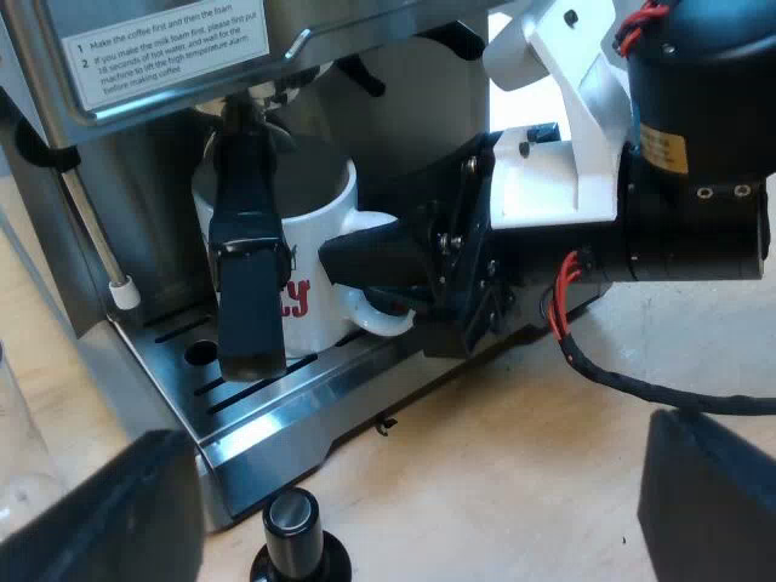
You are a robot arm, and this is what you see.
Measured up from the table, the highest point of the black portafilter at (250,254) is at 7.9 inches.
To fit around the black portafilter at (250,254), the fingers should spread 1.0 inches.
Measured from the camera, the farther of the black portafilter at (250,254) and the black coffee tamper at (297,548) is the black coffee tamper.
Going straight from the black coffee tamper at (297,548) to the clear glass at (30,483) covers 6.0 inches.
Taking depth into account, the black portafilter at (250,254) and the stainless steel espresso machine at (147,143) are 5.9 inches apart.
